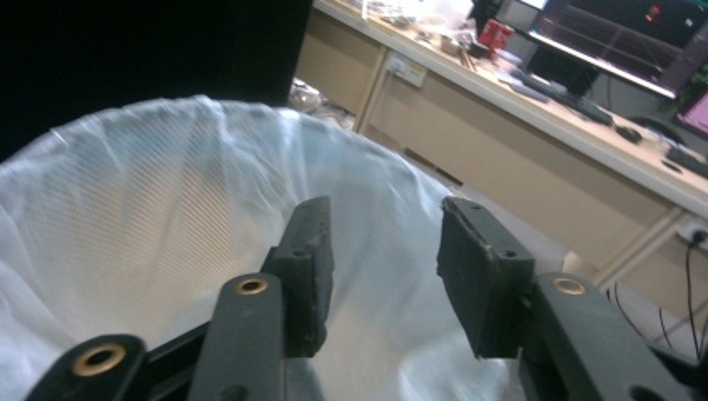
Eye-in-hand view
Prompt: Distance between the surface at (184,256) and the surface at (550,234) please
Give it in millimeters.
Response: 1440 millimeters or so.

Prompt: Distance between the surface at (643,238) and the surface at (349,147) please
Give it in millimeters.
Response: 1369 millimeters or so.

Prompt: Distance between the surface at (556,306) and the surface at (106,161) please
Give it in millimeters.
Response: 236 millimeters or so.

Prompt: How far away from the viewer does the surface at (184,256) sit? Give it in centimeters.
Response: Approximately 27.1 centimeters.

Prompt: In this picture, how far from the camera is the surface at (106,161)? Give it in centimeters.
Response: Depth: 21.0 centimeters.

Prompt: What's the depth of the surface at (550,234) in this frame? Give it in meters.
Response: About 1.400 meters.

